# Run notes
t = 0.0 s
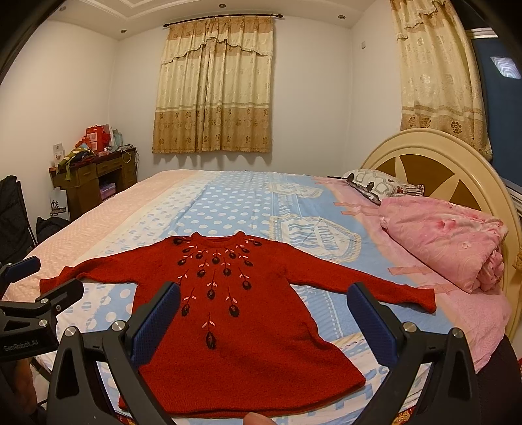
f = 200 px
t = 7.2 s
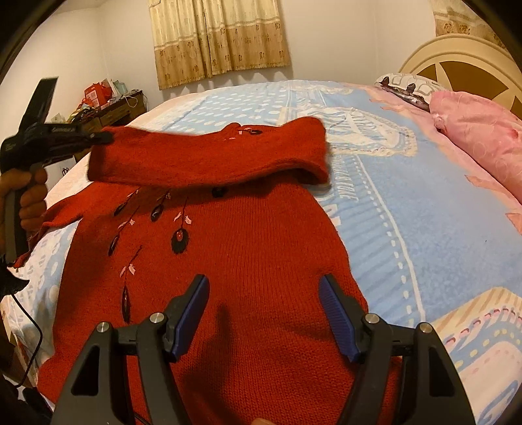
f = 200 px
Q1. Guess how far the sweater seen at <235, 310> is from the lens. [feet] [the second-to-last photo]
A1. 1.2

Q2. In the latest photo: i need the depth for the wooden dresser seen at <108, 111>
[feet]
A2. 4.6

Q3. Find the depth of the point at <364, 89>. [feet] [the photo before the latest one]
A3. 5.3

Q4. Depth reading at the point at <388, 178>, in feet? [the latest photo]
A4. 0.7

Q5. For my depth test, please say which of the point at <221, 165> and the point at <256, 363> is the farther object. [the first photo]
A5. point at <221, 165>

